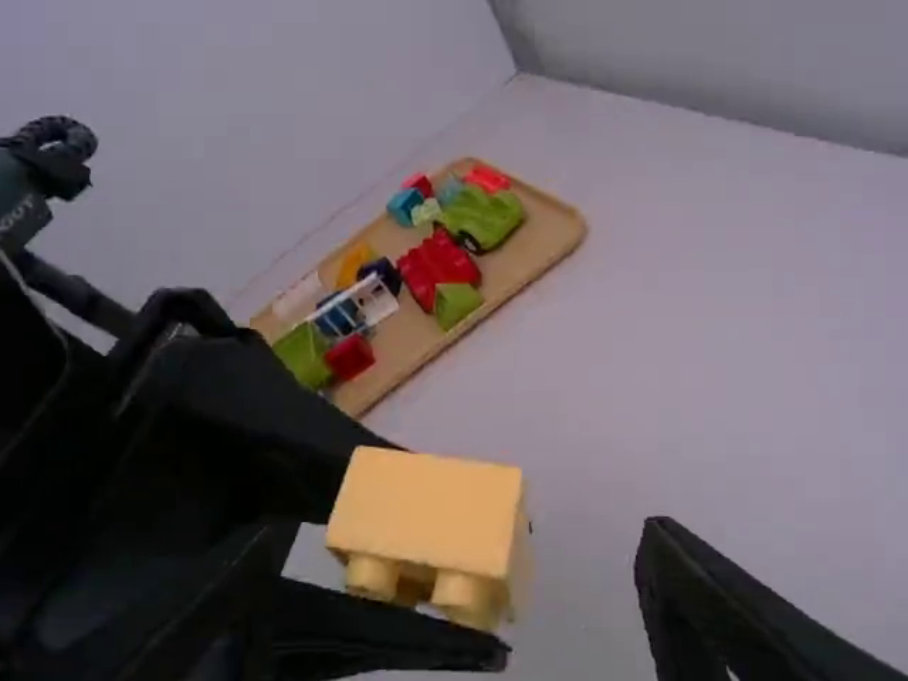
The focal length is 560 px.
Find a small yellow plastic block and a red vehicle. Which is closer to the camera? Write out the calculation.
Small yellow plastic block: pixel (430, 528), depth ~ 9.2 cm
Red vehicle: pixel (436, 261), depth ~ 50.1 cm
Comparison: 9.2 < 50.1
Closer to the camera: small yellow plastic block
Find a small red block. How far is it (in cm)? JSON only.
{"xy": [420, 183], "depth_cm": 62.6}
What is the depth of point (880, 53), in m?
0.358
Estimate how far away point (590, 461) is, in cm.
33.0
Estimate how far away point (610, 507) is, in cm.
30.6
